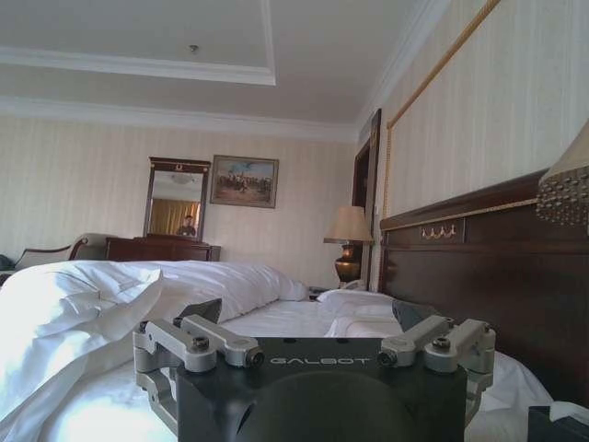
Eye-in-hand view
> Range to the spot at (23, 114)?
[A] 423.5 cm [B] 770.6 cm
[A]
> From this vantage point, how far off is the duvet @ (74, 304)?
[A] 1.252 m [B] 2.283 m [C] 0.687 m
[C]
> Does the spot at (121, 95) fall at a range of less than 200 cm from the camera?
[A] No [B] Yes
[A]
